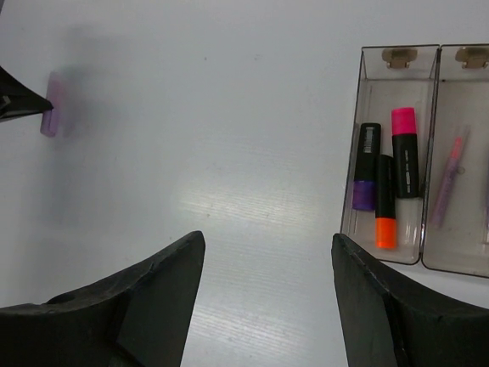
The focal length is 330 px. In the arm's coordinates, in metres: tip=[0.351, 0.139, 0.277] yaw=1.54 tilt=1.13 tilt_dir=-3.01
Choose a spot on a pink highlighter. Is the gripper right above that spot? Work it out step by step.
Pink highlighter: pixel (446, 188)
Going straight down, the gripper lands at: (345, 262)
Gap right in the picture ≈ 0.115 m
Gap up in the picture ≈ 0.080 m
Picture right, in the arm's axes = (cos(yaw), sin(yaw)) = (cos(1.54), sin(1.54)) = (0.031, 1.000)
Picture up, in the arm's axes = (-sin(yaw), cos(yaw)) = (-1.000, 0.031)
Move = gap right × picture right + gap up × picture up = 0.115 × (0.031, 1.000) + 0.080 × (-1.000, 0.031) = (-0.076, 0.117) m
Goal = tip + move = (0.351, 0.139) + (-0.076, 0.117) = (0.275, 0.256) m
Distance to move = √((-0.076)² + 0.117²) = 0.140 m
Lined up (within 0.02 m)? 0.140 ≥ 0.02, so no
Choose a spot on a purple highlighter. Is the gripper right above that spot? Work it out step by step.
Purple highlighter: pixel (368, 151)
Going straight down, the gripper lands at: (345, 262)
Gap right in the picture ≈ 0.034 m
Gap up in the picture ≈ 0.127 m
Picture right, in the arm's axes = (cos(yaw), sin(yaw)) = (cos(1.54), sin(1.54)) = (0.031, 1.000)
Picture up, in the arm's axes = (-sin(yaw), cos(yaw)) = (-1.000, 0.031)
Move = gap right × picture right + gap up × picture up = 0.034 × (0.031, 1.000) + 0.127 × (-1.000, 0.031) = (-0.126, 0.038) m
Goal = tip + move = (0.351, 0.139) + (-0.126, 0.038) = (0.225, 0.177) m
Distance to move = √((-0.126)² + 0.038²) = 0.132 m
Lined up (within 0.02 m)? 0.132 ≥ 0.02, so no
